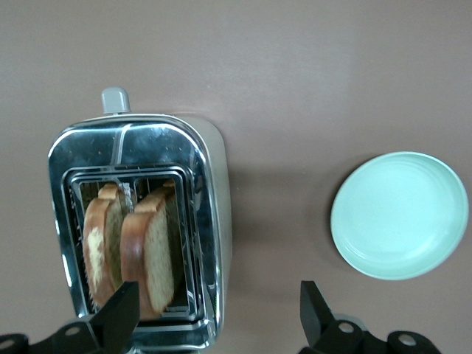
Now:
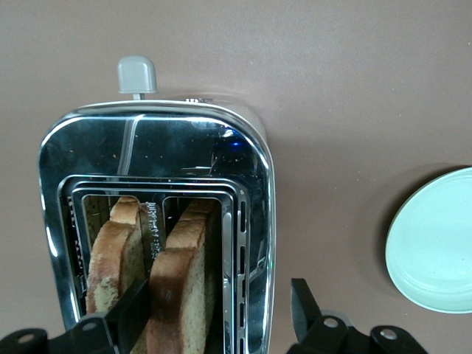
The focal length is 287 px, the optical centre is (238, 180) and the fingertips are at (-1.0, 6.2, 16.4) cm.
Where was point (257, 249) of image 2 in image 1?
[202, 212]
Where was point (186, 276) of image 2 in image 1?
[147, 227]
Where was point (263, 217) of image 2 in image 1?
[204, 188]
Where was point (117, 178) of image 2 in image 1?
[102, 168]
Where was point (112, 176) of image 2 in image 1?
[98, 167]
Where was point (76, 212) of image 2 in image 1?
[74, 195]
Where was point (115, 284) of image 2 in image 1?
[101, 232]
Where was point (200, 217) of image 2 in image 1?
[161, 194]
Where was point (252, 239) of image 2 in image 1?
[198, 205]
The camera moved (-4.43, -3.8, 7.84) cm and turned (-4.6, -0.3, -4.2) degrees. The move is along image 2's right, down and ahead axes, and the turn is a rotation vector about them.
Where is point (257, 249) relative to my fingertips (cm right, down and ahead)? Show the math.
Match in image 1: (202, 212)
Lens distortion: small
Without the rotation = (202, 212) rotated by (4.6, 0.3, 4.2) degrees = (202, 186)
Parallax in y = 186 - 249 = -63 px
Pixels from centre = 186 - 180 = 6 px
Depth = (focal length * move down - pixels from centre * move ahead) / parallax = (287 * (-3.8) - 6 * 7.84) / (-63) = (-1090.6 - 47.04) / (-63) = -1137.64 / (-63) = 18.1 cm
Right of the camera = (x - centre x) * depth / focal length = (257 - 238) * 18.1 / 287 = 1.2 cm
Down from the camera = (y - centre y) * depth / focal length = (249 - 180) * 18.1 / 287 = 4.4 cm
Offset = (right, down, depth) - fingertips = (1.2, 4.4, 18.1) - (-1.0, 6.2, 16.4) = (2.2, -1.8, 1.7) cm
Is that point where the fingertips would close? no
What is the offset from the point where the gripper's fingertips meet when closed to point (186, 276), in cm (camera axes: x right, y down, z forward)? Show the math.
Match in image 1: (147, 227)
Lens distortion: small
Without the rotation = (147, 227) rotated by (4.6, 0.3, 4.2) degrees = (147, 197)
Parallax in y = 197 - 276 = -79 px
Pixels from centre = 197 - 180 = 17 px
Depth = (focal length * move down - pixels from centre * move ahead) / parallax = (287 * (-3.8) - 17 * 7.84) / (-79) = (-1090.6 - 133.28) / (-79) = -1223.88 / (-79) = 15.5 cm
Right of the camera = (x - centre x) * depth / focal length = (186 - 238) * 15.5 / 287 = -2.8 cm
Down from the camera = (y - centre y) * depth / focal length = (276 - 180) * 15.5 / 287 = 5.2 cm
Offset = (right, down, depth) - fingertips = (-2.8, 5.2, 15.5) - (-1.0, 6.2, 16.4) = (-1.8, -1.0, -0.9) cm
Is that point where the fingertips would close? maybe
